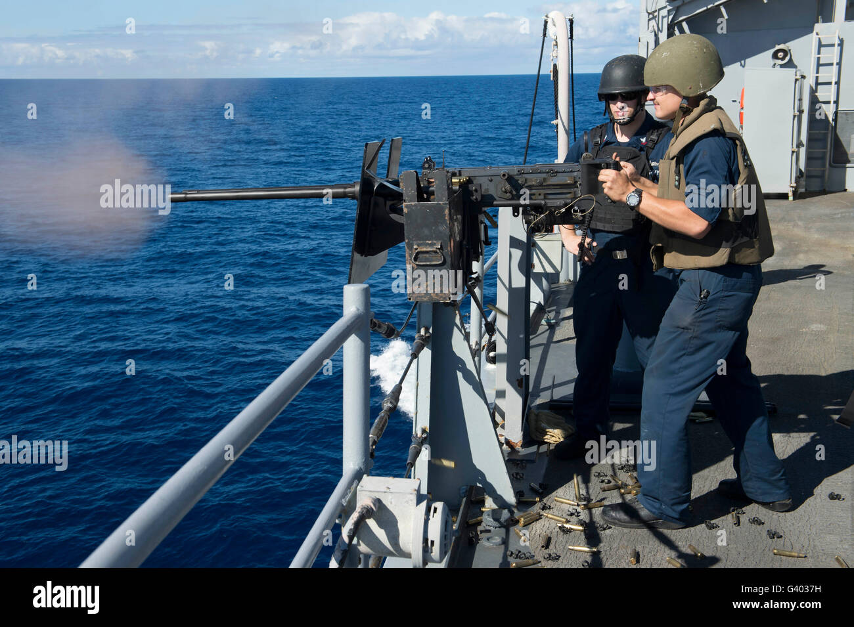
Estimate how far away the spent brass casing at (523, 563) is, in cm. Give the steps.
Opposite edges: (510, 565), (540, 562)
Physical span ≈ 13.9 cm
Apparent span = sqrt((540 - 510)^2 + (565 - 562)^2) = 30 px
Focal length ≈ 800 px
Distance from the camera = focal length * physical span / apparent span = 800 * 13.9 / 30 = 370.7 cm
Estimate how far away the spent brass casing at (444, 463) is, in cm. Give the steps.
Opposite edges: (430, 459), (455, 465)
Physical span ≈ 13.1 cm
Apparent span = sqrt((455 - 430)^2 + (465 - 459)^2) = 26 px
Distance from the camera = focal length * physical span / apparent span = 800 * 13.1 / 26 = 403.1 cm
